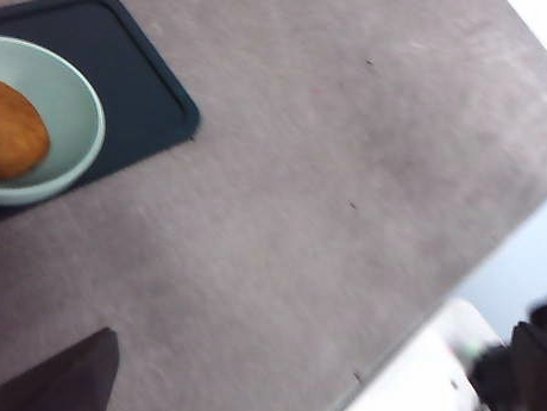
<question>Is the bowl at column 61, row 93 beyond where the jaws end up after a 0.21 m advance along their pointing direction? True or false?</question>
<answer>True</answer>
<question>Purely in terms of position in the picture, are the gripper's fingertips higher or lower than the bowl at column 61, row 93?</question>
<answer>The gripper's fingertips are lower in the picture.</answer>
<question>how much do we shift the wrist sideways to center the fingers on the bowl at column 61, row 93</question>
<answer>The left/right gap between the gripper fingers and the bowl at column 61, row 93 measures 190 mm to the left.</answer>
